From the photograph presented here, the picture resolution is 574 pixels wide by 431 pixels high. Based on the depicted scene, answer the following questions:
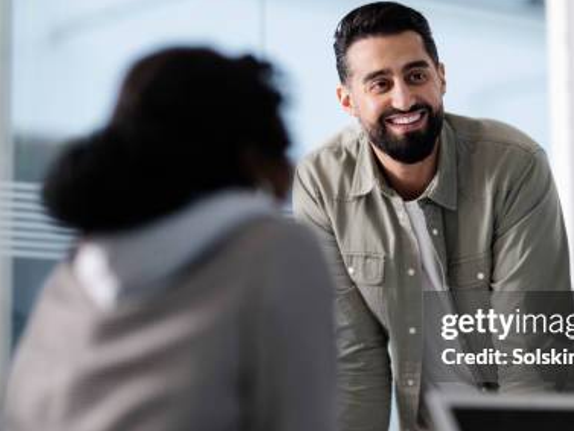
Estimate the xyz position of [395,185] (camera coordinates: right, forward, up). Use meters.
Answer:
(0.23, 2.66, 0.06)

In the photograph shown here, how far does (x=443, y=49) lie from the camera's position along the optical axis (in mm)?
5191

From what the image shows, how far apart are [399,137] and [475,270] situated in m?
0.31

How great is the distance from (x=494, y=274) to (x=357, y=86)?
1.59 ft

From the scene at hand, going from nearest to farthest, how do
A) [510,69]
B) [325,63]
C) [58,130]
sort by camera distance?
[58,130] < [325,63] < [510,69]

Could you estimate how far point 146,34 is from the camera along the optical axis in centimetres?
366

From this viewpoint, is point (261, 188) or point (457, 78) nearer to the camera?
point (261, 188)

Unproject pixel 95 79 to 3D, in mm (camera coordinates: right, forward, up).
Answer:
(-531, 3548, 375)

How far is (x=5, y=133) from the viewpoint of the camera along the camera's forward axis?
3.41 meters

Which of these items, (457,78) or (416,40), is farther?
(457,78)

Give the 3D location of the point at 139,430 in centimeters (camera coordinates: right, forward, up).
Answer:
(-13, 110, -19)

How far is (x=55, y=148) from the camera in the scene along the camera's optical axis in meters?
3.43

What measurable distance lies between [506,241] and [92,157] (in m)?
1.54

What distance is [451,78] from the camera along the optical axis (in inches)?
202

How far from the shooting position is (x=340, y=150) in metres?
2.72

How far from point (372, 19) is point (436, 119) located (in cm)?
25

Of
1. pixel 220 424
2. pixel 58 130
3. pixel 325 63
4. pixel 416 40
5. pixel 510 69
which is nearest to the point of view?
pixel 220 424

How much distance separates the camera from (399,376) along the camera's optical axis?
2.58m

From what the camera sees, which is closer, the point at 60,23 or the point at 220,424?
the point at 220,424

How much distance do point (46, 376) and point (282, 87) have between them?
36cm

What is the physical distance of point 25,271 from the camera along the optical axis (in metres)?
3.35

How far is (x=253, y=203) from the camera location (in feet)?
3.81

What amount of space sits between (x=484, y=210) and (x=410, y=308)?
25 centimetres
